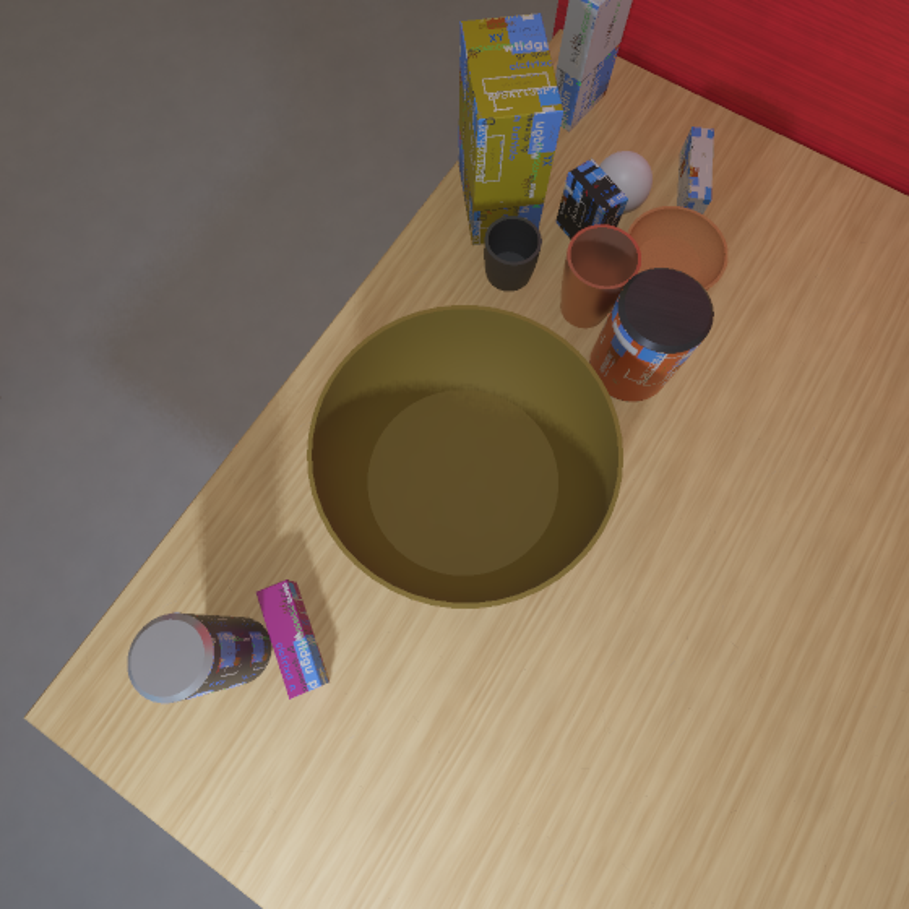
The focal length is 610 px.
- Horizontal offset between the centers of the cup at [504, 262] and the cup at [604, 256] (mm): 82 mm
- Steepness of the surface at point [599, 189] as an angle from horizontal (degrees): 1°
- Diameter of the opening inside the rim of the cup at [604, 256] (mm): 57 mm
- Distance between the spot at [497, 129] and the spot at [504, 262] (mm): 110 mm
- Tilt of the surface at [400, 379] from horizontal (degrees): 68°
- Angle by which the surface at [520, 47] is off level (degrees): 0°
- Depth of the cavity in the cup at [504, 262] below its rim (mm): 47 mm
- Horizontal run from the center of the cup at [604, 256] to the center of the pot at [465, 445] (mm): 209 mm
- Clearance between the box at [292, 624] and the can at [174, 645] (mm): 7 mm
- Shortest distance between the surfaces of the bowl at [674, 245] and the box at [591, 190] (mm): 11 mm
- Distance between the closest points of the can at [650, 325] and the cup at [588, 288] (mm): 5 mm
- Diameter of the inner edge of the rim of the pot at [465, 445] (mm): 221 mm
